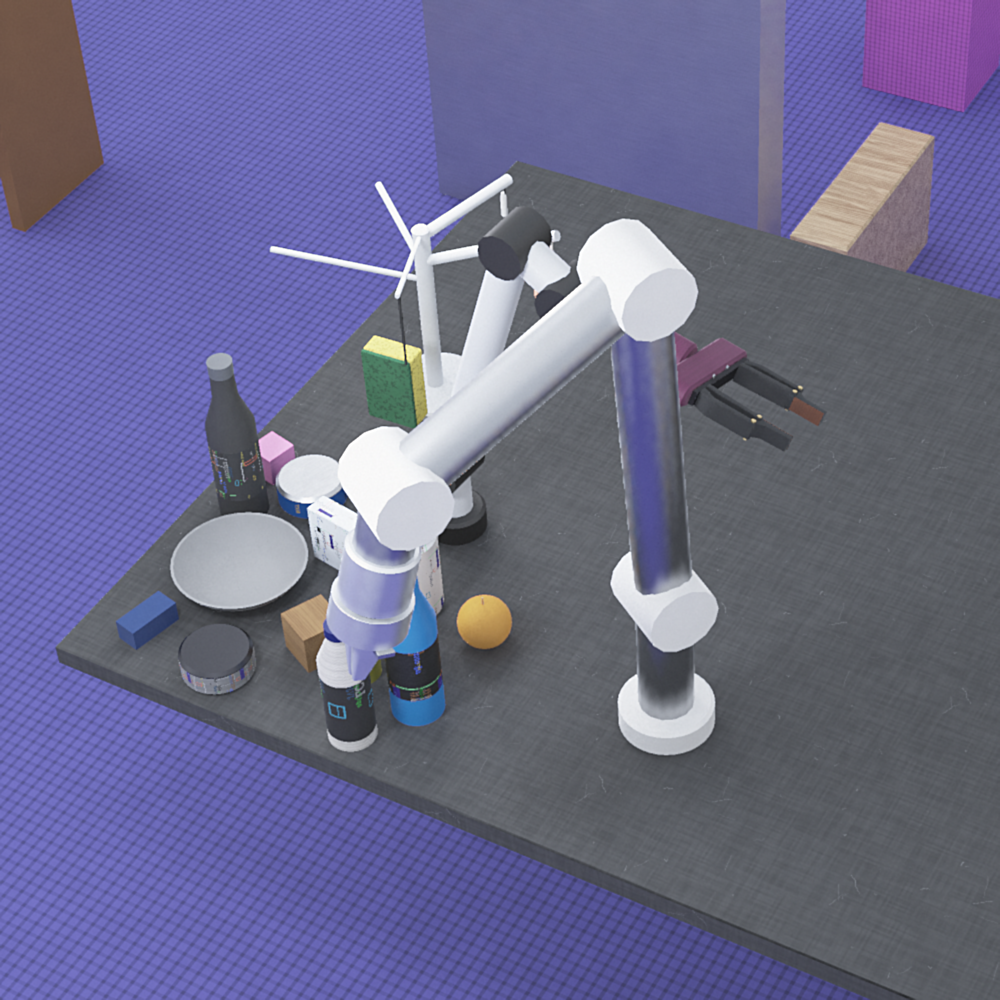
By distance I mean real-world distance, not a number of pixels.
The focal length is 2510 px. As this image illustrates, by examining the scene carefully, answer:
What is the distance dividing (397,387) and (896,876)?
86.2 centimetres

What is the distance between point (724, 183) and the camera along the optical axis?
169.16 inches

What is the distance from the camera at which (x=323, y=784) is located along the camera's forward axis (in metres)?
3.623

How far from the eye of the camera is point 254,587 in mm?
2935

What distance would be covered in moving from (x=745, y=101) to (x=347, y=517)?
60.76 inches

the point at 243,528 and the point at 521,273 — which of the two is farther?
the point at 243,528

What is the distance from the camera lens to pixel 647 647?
8.650ft

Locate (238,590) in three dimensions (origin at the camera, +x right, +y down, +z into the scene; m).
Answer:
(-0.305, 0.106, 2.933)

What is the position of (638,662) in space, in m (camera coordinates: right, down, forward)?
(0.147, 0.173, 2.675)

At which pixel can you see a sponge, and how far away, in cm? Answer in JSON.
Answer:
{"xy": [394, 382], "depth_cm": 300.9}

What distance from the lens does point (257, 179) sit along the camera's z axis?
474.4 centimetres

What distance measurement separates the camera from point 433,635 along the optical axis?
2692 mm

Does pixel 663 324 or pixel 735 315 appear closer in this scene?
pixel 663 324

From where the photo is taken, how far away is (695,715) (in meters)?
2.706

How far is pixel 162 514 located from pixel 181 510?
0.031 meters

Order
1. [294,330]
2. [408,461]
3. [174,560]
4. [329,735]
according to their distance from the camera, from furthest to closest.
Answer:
[294,330], [174,560], [329,735], [408,461]

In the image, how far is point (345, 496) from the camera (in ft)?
9.948

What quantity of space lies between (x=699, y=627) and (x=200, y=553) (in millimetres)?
670
